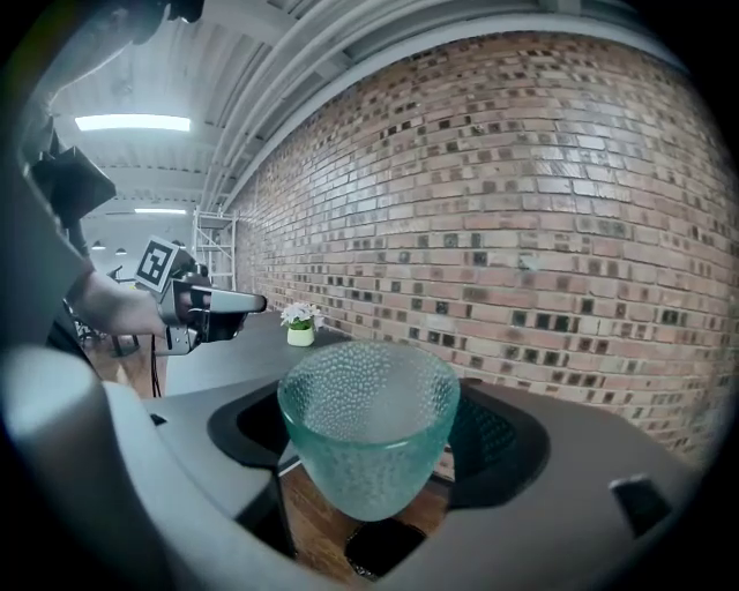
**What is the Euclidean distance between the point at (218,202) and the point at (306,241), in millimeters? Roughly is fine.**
about 3633 mm

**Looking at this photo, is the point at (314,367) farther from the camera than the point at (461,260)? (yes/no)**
no

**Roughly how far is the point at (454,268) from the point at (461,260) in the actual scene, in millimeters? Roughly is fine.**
about 36 mm

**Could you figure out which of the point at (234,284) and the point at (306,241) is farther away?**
the point at (234,284)

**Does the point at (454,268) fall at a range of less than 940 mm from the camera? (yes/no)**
yes

